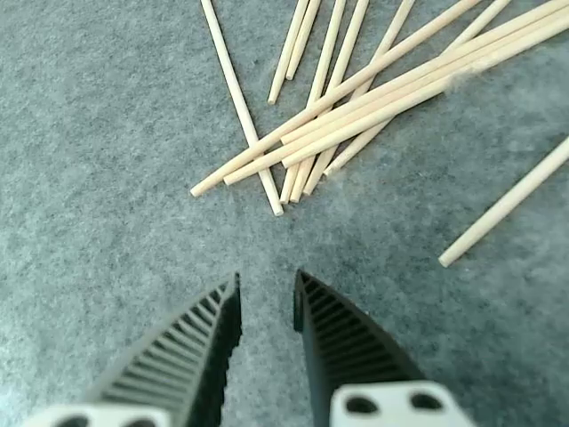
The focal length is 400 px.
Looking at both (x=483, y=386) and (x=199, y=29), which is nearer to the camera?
(x=483, y=386)

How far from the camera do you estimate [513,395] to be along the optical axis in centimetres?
11.8

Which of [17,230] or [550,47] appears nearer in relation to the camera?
[550,47]

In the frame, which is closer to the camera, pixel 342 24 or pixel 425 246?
pixel 425 246

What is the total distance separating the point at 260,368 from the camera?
139 mm

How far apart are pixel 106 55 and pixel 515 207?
8.16 inches

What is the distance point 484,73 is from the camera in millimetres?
152

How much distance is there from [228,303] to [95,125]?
5.53 inches

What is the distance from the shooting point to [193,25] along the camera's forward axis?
20.6 centimetres

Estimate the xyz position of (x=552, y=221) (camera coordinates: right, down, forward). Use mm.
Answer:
(89, 4, 131)

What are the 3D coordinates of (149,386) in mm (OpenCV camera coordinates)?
(-25, 35, 80)

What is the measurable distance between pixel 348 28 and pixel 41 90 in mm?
170

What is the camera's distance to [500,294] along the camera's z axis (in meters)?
0.127

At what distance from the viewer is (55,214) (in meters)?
0.192

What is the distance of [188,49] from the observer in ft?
0.664

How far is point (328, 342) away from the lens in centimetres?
9.3

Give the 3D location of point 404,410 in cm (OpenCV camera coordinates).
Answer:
(2.2, 3.5, 7.0)

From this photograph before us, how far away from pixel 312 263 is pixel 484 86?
0.310ft

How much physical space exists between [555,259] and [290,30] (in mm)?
139

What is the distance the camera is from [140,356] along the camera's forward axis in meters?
0.089

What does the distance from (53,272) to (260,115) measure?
115mm
